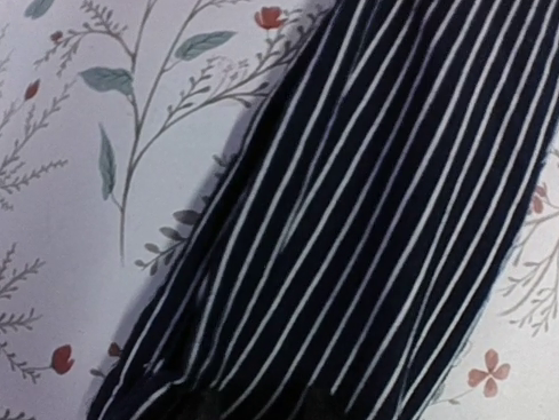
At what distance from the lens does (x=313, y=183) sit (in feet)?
0.38

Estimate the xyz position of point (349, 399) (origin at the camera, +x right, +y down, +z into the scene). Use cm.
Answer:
(2.0, 5.4, 10.2)

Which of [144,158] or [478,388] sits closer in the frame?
[478,388]

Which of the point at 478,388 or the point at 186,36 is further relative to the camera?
the point at 186,36

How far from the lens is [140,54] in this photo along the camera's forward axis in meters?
0.14

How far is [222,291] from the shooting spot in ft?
0.37

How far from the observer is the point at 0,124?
13.7 cm

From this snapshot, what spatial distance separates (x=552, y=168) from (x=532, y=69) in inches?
1.44

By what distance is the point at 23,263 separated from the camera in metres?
0.12

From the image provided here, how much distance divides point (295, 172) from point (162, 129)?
0.159 feet

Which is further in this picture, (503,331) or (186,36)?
(186,36)

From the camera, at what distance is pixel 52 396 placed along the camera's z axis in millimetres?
112

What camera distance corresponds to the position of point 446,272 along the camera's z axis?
4.20 inches

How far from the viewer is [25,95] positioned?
0.453ft

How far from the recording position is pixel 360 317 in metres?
0.11

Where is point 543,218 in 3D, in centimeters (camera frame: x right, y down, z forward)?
(8.7, 0.3, 10.8)

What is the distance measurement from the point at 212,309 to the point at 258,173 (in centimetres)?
4.3

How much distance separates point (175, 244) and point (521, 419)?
126 millimetres

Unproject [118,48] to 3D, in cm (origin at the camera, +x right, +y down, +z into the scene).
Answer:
(-6.4, -6.4, 13.7)

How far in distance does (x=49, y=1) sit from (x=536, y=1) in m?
0.22
